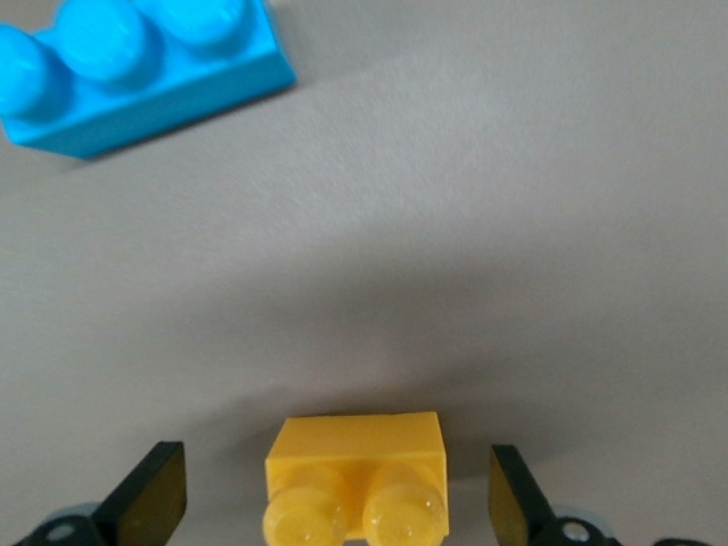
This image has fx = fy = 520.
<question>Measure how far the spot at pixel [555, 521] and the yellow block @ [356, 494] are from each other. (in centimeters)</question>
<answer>~8.6 cm</answer>
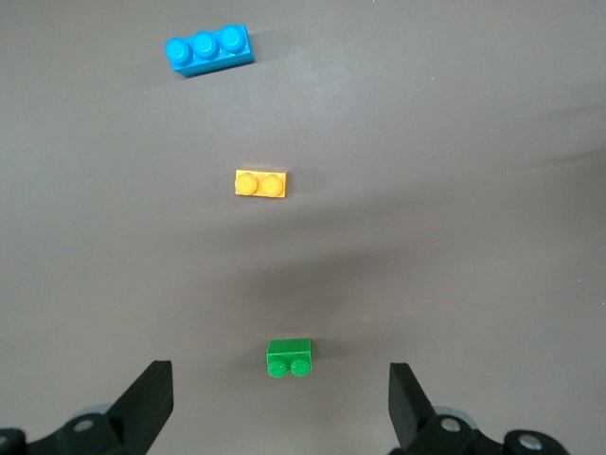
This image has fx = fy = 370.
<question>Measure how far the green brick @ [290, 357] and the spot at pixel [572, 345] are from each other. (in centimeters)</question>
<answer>~43.2 cm</answer>
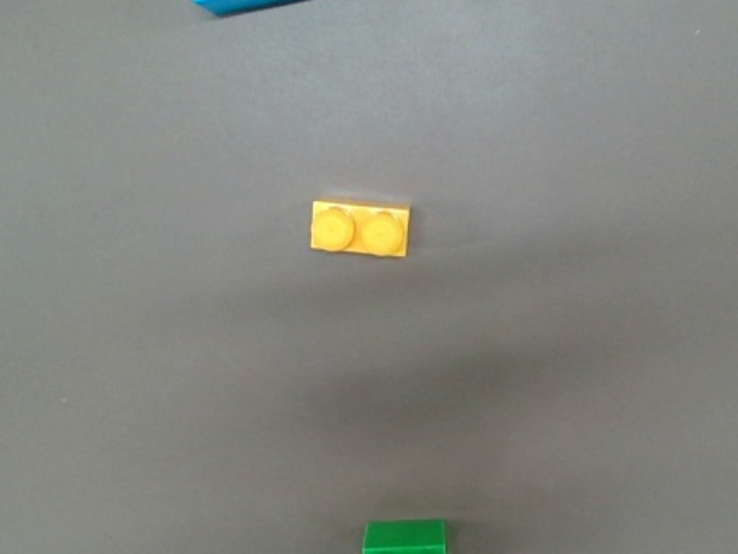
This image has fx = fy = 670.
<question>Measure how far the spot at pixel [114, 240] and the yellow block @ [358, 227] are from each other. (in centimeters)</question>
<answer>~17.9 cm</answer>
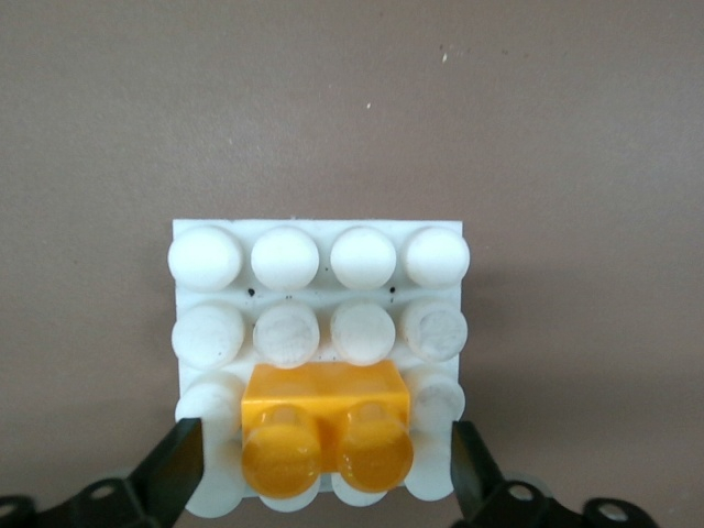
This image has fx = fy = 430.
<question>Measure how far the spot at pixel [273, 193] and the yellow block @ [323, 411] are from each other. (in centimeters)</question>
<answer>~9.6 cm</answer>
